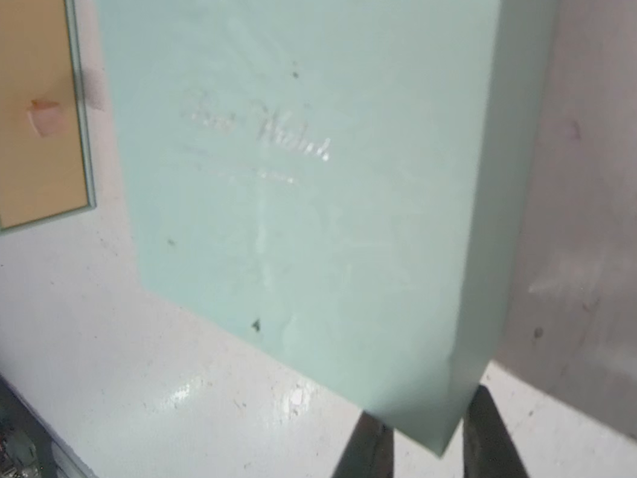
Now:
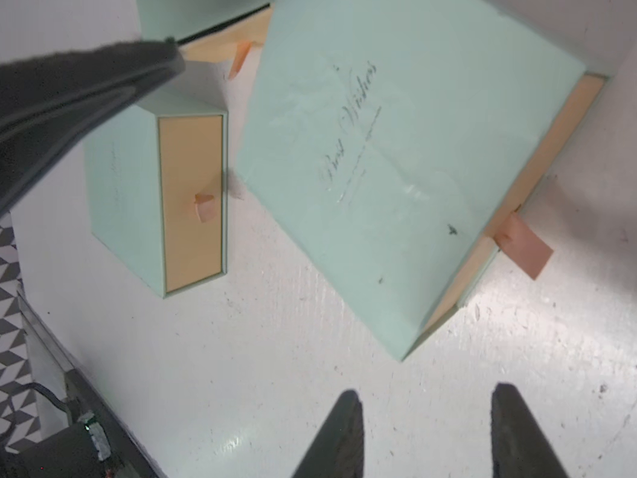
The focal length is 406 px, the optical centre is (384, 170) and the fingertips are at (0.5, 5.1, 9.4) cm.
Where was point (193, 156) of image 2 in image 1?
[21, 45]
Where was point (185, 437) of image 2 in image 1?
[76, 399]
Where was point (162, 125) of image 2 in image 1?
out of view
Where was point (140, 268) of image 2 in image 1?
out of view
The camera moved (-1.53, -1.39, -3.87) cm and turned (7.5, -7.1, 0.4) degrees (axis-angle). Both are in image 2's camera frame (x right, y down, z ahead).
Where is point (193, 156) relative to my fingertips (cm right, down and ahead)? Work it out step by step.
Same point in image 1: (21, 45)
Lens distortion: small
With the camera's turn undone = (21, 45) rotated by (-7.5, 7.1, -0.4) degrees = (111, 112)
Shift in x = 111 - 193 = -82 px
Pixels from centre = 111 - 384 = -273 px
Depth = (focal length * move right - pixels from centre * move ahead) / shift = (406 * (-1.53) - (-273) * (-3.87)) / (-82) = (-621.18 - 1056.51) / (-82) = -1677.69 / (-82) = 20.5 cm
Right of the camera = (x - centre x) * depth / focal length = (193 - 384) * 20.5 / 406 = -9.6 cm
Down from the camera = (y - centre y) * depth / focal length = (156 - 170) * 20.5 / 406 = -0.7 cm
From the fingertips = (right, down, depth) - fingertips = (-9.6, -0.7, 20.5) - (0.5, 5.1, 9.4) = (-10.1, -5.8, 11.1) cm
Between the fingers? no
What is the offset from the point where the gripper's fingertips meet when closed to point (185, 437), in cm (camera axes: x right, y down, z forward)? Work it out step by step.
Same point in image 1: (76, 399)
Lens distortion: small
With the camera's turn undone = (76, 399) rotated by (-7.5, 7.1, -0.4) degrees = (129, 453)
Shift in x = 129 - 185 = -56 px
Pixels from centre = 129 - 384 = -255 px
Depth = (focal length * move right - pixels from centre * move ahead) / shift = (406 * (-1.53) - (-255) * (-3.87)) / (-56) = (-621.18 - 986.85) / (-56) = -1608.03 / (-56) = 28.7 cm
Right of the camera ~ -14.2 cm
Down from the camera ~ 17.6 cm
From the fingertips = (right, down, depth) - fingertips = (-14.2, 17.6, 28.7) - (0.5, 5.1, 9.4) = (-14.7, 12.5, 19.3) cm
Between the fingers? no
